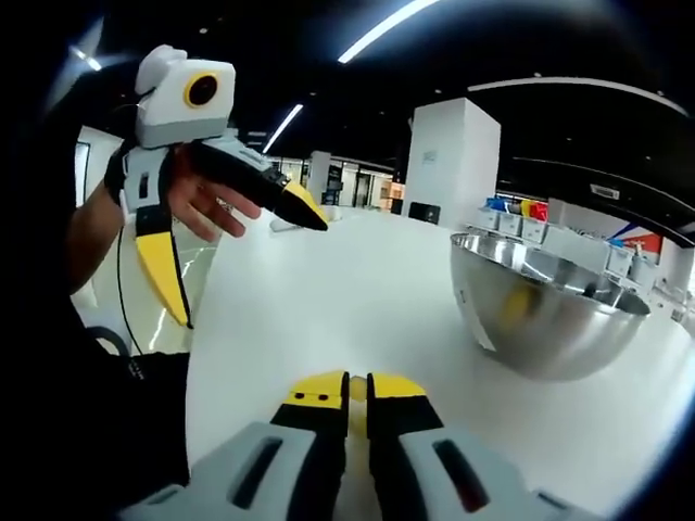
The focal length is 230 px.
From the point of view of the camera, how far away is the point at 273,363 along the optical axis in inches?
5.48

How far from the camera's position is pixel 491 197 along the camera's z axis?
115.58 inches

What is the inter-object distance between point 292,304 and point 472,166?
3.165 meters

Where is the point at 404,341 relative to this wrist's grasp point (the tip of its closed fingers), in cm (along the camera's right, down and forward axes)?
(2.9, 1.3, 5.9)

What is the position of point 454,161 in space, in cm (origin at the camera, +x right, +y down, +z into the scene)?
(125.6, -131.3, 259.2)

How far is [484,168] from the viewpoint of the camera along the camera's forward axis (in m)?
2.733

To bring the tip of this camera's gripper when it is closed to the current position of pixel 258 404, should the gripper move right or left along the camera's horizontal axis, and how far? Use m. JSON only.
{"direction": "left", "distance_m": 0.067}

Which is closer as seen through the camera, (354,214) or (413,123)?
(354,214)

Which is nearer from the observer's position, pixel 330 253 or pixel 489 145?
pixel 330 253

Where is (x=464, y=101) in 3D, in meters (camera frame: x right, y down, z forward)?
(1.443, -2.182, 2.298)

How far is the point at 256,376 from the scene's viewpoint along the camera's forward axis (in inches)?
4.87

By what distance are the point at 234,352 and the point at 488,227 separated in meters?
2.821

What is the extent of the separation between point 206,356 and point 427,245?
60.4cm

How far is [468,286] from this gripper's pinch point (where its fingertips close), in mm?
70

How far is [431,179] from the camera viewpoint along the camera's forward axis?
294.3 centimetres

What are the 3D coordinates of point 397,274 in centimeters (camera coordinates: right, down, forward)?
(6.4, 1.9, 36.2)

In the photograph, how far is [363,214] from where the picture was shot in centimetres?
133.1

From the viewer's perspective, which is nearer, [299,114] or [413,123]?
[413,123]

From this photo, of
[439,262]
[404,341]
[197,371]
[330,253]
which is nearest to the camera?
[197,371]

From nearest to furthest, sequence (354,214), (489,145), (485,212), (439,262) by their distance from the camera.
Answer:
1. (439,262)
2. (354,214)
3. (485,212)
4. (489,145)

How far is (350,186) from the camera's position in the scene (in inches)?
230.55

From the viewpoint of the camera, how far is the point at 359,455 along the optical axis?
8.2 cm

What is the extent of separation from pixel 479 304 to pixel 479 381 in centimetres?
7.0

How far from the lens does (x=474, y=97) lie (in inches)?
93.11

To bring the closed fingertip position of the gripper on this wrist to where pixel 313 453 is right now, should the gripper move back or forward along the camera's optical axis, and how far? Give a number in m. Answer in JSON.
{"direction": "back", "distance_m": 0.082}

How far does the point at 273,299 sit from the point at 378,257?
256mm

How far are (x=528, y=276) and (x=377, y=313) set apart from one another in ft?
0.538
